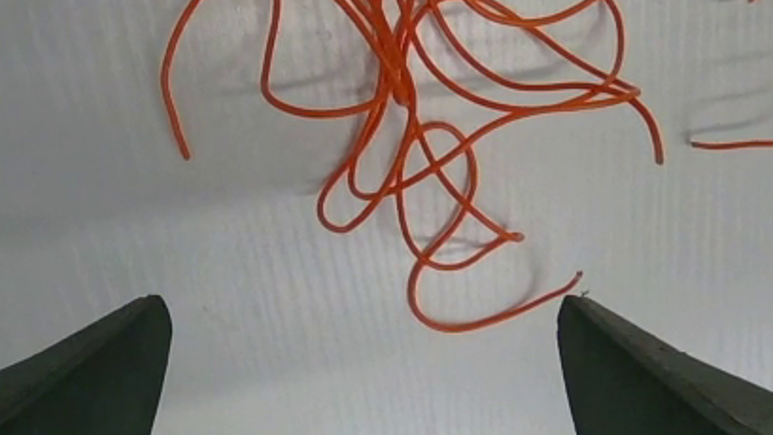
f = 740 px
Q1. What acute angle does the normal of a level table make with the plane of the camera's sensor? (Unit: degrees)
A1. 67

